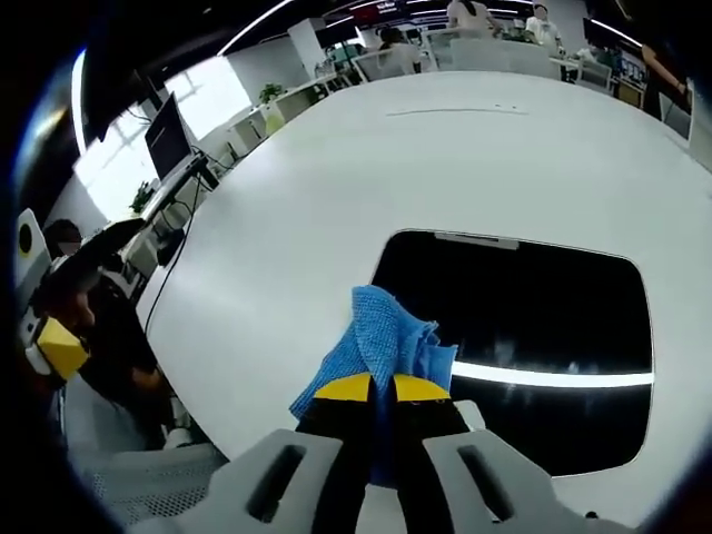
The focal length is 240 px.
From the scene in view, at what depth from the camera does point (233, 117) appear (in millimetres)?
3368

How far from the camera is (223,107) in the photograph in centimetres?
311.9

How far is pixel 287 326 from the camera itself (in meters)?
0.184

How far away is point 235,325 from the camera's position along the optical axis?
0.205m

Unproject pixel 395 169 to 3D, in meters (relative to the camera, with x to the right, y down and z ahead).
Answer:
(0.035, -0.126, 0.272)

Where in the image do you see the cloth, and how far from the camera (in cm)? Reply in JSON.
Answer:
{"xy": [384, 339], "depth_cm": 10.9}

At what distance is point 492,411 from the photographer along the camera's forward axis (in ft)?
0.325

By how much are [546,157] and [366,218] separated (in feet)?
0.823

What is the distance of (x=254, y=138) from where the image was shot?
3620 millimetres

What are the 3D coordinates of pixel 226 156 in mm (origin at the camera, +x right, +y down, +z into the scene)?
(-2796, -2269, 3631)

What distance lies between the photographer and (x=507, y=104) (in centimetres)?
34.1

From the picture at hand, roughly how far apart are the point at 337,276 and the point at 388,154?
21.0cm

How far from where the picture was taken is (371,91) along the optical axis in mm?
680

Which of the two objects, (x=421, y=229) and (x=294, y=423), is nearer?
(x=294, y=423)

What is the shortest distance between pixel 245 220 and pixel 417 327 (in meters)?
0.326

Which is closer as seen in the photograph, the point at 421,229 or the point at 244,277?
the point at 421,229

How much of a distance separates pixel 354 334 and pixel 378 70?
2200mm

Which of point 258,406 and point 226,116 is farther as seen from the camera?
point 226,116
